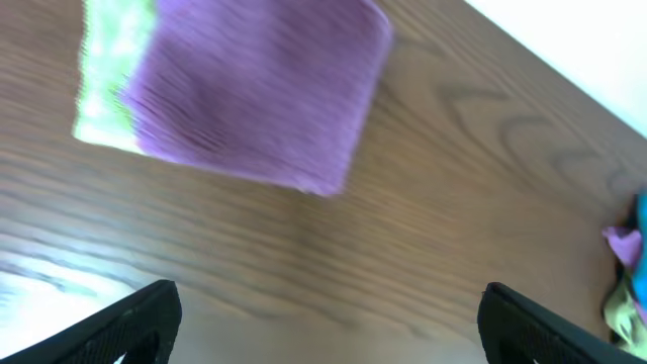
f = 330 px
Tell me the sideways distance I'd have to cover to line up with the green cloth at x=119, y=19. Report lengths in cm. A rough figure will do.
12 to the left
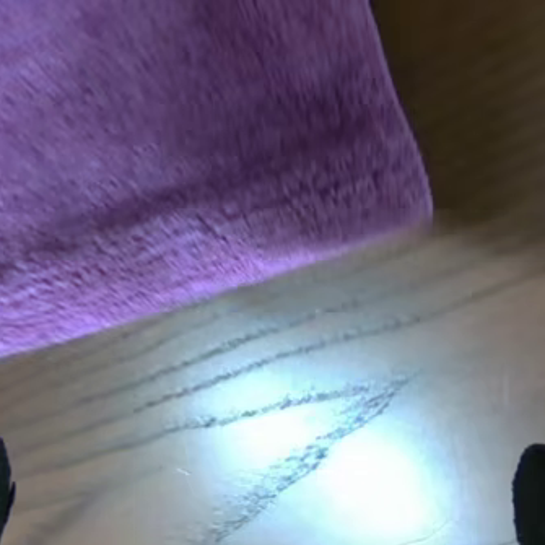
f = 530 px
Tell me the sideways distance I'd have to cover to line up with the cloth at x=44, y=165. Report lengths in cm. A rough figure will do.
6 to the left
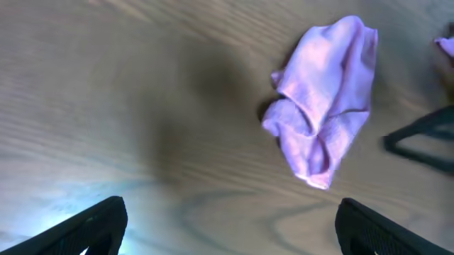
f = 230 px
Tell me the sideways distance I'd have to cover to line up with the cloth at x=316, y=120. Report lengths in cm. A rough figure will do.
11 to the right
